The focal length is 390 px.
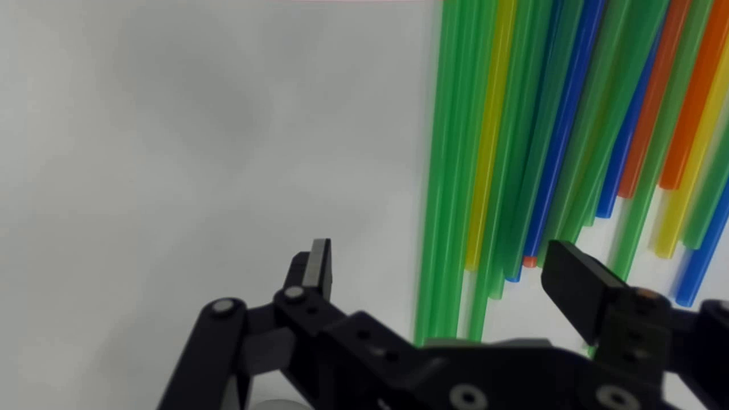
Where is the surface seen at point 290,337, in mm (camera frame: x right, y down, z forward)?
(-19, 37, 107)

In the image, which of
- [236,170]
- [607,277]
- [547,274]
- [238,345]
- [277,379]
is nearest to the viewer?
[238,345]

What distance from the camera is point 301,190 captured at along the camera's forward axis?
20.9cm

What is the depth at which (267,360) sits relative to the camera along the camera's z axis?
0.108 metres

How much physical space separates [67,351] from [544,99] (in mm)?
322

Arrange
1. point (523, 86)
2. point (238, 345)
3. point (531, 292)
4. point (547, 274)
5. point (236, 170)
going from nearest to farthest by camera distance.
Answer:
point (238, 345) < point (547, 274) < point (523, 86) < point (236, 170) < point (531, 292)

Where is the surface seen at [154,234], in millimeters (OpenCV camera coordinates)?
(-115, 17, 221)

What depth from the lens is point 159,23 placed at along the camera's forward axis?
0.179 metres

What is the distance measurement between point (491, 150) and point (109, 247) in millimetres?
218

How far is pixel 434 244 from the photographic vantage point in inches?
8.56

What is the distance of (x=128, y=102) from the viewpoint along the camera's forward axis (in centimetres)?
19.3

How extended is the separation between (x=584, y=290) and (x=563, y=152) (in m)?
0.085

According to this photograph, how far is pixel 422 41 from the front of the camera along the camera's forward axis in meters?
0.179

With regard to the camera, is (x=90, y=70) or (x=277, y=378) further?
(x=277, y=378)

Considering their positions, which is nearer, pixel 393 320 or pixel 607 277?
pixel 607 277

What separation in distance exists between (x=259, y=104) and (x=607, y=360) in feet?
0.559

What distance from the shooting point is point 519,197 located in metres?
0.202

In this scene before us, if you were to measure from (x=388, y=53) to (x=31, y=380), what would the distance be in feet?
1.035

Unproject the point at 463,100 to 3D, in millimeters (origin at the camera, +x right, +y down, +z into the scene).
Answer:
(50, -50, 186)

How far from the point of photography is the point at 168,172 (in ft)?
0.677

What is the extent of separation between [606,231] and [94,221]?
284 mm

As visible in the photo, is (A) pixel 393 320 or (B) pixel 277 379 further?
(B) pixel 277 379

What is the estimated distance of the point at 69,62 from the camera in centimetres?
18.7
